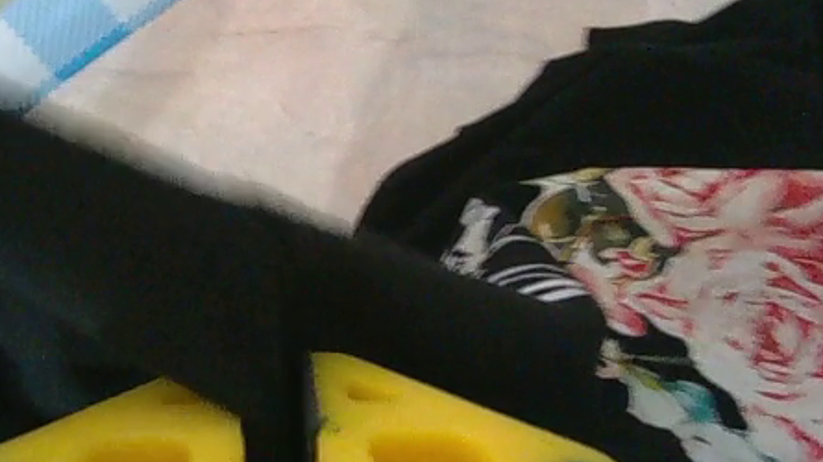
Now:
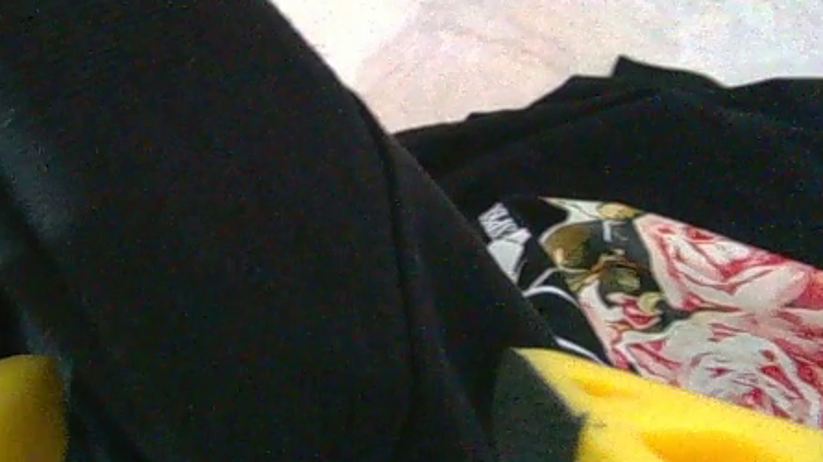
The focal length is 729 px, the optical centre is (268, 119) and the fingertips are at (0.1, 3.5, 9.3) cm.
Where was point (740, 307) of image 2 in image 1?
[728, 227]
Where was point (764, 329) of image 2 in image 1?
[759, 242]
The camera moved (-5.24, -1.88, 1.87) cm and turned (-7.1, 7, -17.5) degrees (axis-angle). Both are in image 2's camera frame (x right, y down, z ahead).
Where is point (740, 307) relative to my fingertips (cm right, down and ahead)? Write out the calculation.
Match in image 1: (728, 227)
Lens distortion: small
With the camera's turn undone = (728, 227) rotated by (7.1, -7, 17.5) degrees = (570, 243)
Shift in x = 570 - 740 = -170 px
Pixels from centre = 570 - 268 = 302 px
Depth = (focal length × move right - pixels from centre × move ahead) / shift = (729 × (-5.24) - 302 × 1.87) / (-170) = (-3819.96 - 564.74) / (-170) = -4384.7 / (-170) = 25.8 cm
Right of the camera ≈ 16.9 cm
Down from the camera ≈ 6.8 cm
From the fingertips = (right, down, depth) - fingertips = (16.9, 6.8, 25.8) - (0.1, 3.5, 9.3) = (16.8, 3.3, 16.5) cm
Would closing now pinch that exact spot? no
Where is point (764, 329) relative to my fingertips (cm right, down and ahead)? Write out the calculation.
Match in image 1: (759, 242)
Lens distortion: small
With the camera's turn undone = (759, 242) rotated by (7.1, -7, 17.5) degrees = (591, 263)
Shift in x = 591 - 764 = -173 px
Pixels from centre = 591 - 268 = 323 px
Depth = (focal length × move right - pixels from centre × move ahead) / shift = (729 × (-5.24) - 323 × 1.87) / (-173) = (-3819.96 - 604.01) / (-173) = -4423.97 / (-173) = 25.6 cm
Right of the camera ≈ 17.7 cm
Down from the camera ≈ 7.5 cm
From the fingertips = (right, down, depth) - fingertips = (17.7, 7.5, 25.6) - (0.1, 3.5, 9.3) = (17.6, 4.0, 16.3) cm
Would closing now pinch that exact spot? no
